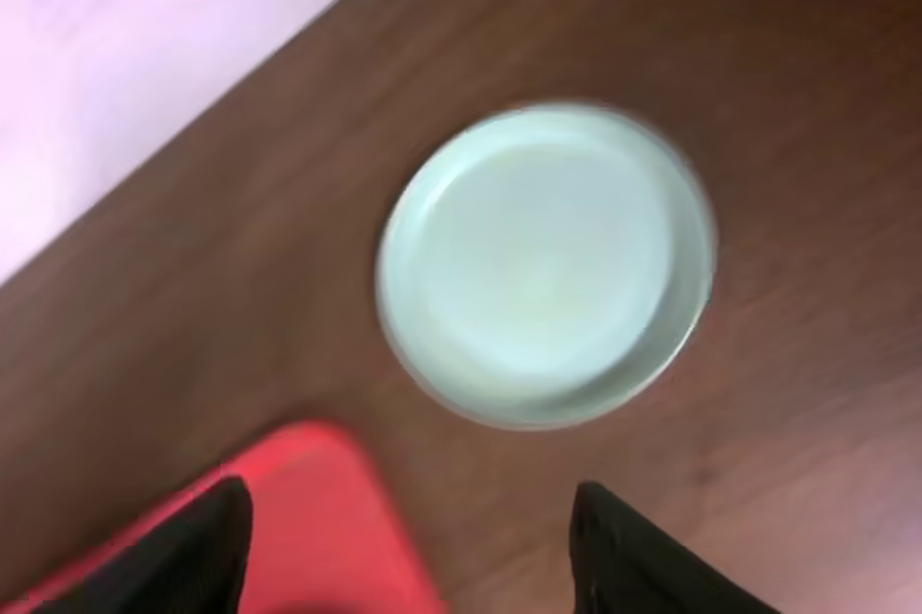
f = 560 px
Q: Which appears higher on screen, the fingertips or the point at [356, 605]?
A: the fingertips
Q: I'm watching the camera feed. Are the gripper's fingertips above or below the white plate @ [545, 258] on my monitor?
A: below
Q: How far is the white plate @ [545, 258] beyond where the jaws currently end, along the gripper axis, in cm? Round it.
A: 24
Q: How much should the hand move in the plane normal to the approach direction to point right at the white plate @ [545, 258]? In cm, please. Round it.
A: 8 right / 4 down
